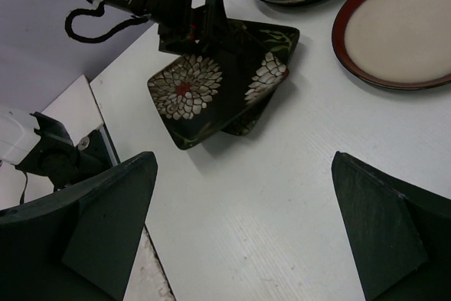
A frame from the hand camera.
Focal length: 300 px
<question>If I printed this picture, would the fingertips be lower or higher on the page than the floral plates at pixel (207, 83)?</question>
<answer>Lower.</answer>
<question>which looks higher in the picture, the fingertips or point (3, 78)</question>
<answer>Point (3, 78).</answer>
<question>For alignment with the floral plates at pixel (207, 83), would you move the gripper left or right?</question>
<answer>Left.</answer>
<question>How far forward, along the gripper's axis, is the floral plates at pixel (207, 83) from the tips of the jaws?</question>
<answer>Around 10.4in.</answer>
